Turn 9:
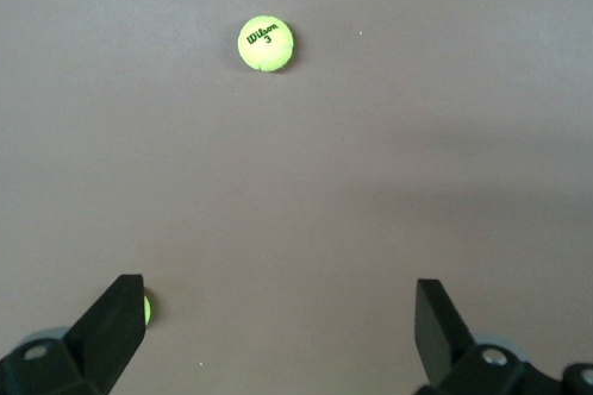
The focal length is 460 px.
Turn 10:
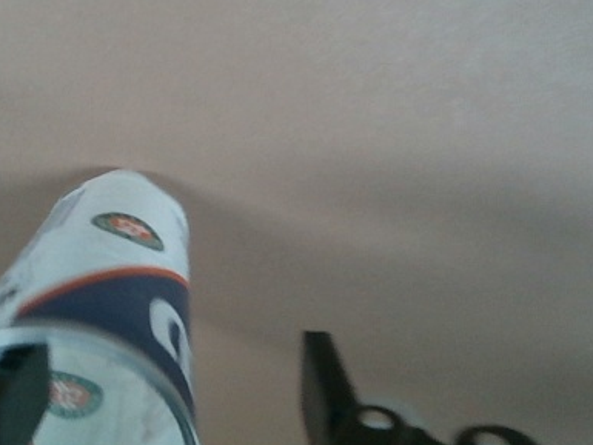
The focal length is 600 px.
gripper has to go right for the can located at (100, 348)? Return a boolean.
False

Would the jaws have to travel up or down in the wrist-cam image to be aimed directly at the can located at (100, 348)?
Up.

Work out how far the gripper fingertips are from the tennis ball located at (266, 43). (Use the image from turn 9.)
42.6 cm.

